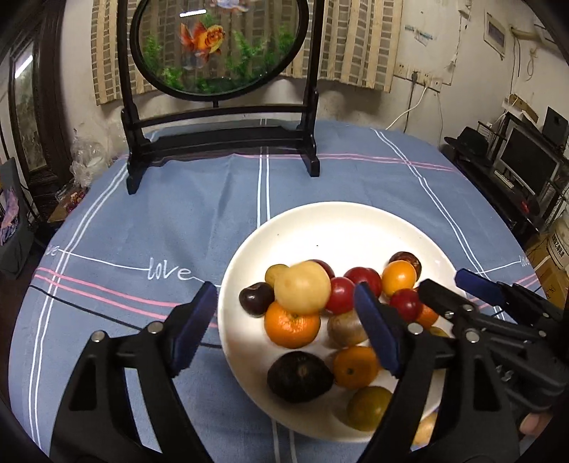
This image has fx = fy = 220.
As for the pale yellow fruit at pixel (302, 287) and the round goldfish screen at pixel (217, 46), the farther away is the round goldfish screen.
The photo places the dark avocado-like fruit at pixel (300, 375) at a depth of 5.1 inches.
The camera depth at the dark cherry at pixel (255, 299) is 6.8 inches.
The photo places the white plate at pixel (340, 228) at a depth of 10.2 inches.
